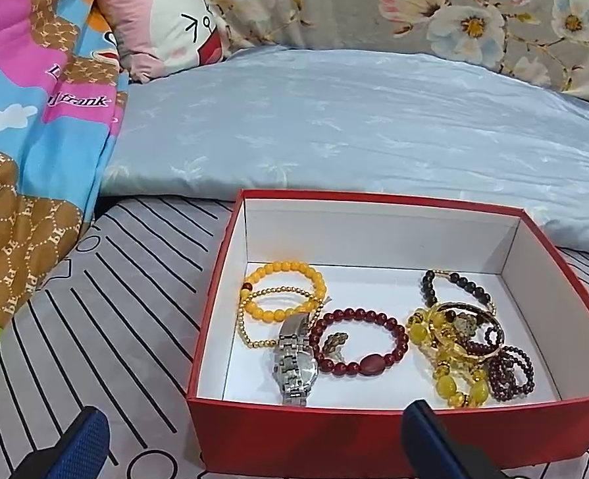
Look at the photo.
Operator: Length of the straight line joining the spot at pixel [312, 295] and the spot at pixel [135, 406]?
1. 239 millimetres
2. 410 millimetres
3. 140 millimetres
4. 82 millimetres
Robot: 3.
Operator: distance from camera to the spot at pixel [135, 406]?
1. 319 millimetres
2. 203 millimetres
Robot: 2.
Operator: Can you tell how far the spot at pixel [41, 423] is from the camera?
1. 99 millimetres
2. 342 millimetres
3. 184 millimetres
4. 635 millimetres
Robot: 3.
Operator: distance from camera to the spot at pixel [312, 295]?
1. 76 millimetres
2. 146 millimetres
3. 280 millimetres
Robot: 3.
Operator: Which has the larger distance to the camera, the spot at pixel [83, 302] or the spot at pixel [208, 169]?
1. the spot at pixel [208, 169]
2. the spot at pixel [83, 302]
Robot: 1.
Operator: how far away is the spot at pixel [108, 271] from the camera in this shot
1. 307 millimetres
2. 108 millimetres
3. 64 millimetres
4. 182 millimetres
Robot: 1.
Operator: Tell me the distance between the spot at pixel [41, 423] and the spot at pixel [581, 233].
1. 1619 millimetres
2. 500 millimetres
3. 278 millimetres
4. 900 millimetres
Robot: 2.
